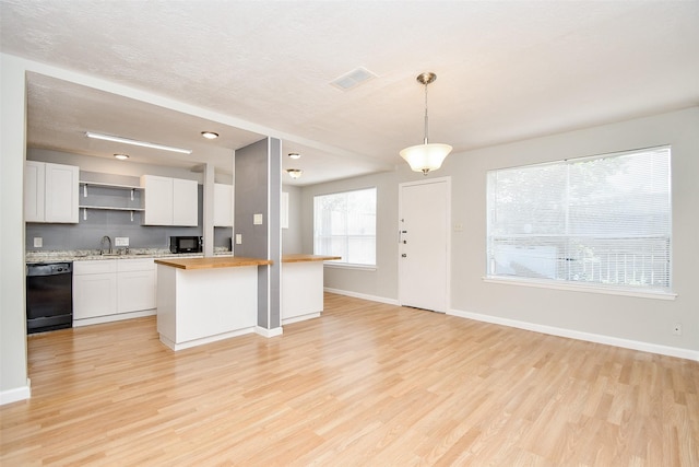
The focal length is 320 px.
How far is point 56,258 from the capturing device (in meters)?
4.40

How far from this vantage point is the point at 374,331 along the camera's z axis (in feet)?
13.5

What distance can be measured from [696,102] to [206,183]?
6363 millimetres

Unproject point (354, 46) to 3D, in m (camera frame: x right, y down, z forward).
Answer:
(0.03, -1.30, 2.21)

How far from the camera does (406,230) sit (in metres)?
5.58

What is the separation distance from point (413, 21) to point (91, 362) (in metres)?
3.99

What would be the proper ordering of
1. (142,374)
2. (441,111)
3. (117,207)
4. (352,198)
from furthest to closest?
1. (352,198)
2. (117,207)
3. (441,111)
4. (142,374)

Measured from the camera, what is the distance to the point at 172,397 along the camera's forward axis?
2402 mm

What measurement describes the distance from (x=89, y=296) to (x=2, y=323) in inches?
90.3

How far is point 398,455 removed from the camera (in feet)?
5.85

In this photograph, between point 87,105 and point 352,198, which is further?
point 352,198

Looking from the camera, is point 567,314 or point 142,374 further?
point 567,314

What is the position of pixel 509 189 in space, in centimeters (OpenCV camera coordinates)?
(227, -62, 449)

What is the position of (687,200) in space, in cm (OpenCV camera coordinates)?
(344, -33, 323)

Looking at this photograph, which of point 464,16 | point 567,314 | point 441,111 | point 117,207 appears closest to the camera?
point 464,16

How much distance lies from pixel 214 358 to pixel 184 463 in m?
1.58

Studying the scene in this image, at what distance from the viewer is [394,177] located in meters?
5.83

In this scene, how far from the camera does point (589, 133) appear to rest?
12.5 feet

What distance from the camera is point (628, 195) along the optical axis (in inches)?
141

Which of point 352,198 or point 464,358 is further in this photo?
point 352,198

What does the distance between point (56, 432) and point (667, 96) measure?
5.51 metres

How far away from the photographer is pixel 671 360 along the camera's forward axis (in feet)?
10.5

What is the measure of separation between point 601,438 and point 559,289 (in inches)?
93.4
